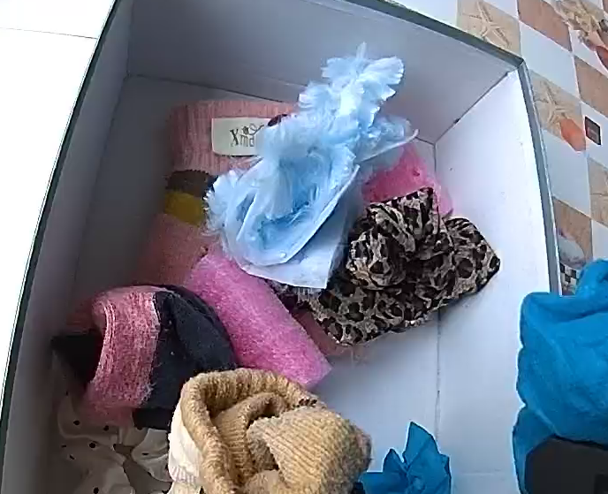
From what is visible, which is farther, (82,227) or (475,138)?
(475,138)

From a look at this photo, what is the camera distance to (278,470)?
0.10m

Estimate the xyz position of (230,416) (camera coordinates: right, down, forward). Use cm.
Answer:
(-1.6, 3.6, 11.2)

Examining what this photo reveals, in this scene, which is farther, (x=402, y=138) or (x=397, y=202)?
(x=402, y=138)

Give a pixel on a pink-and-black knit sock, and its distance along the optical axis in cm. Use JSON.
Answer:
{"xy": [148, 359], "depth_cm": 17.9}

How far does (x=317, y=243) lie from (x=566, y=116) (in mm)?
321

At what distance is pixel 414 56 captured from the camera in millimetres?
280

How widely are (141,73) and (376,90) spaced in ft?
0.45

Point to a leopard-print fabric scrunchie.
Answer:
[404, 275]

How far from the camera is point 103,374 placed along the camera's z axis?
171mm

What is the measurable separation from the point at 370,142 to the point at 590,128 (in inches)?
11.39

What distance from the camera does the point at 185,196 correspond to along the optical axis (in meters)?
0.26

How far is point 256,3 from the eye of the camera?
25.3cm

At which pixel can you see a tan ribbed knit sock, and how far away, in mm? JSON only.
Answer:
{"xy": [271, 469], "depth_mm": 101}

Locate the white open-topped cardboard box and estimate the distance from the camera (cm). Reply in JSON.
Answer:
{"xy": [479, 222], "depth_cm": 28.6}

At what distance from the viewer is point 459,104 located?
12.38 inches

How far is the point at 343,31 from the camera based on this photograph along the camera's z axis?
0.879 ft

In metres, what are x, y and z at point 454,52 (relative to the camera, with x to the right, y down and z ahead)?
(0.080, -0.108, 0.273)

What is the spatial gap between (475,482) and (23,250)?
770 mm

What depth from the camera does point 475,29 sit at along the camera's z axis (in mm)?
423

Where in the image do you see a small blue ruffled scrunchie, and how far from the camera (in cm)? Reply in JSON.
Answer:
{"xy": [413, 482], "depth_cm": 23.4}

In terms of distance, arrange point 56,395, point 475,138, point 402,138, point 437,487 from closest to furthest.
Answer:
point 56,395, point 437,487, point 402,138, point 475,138
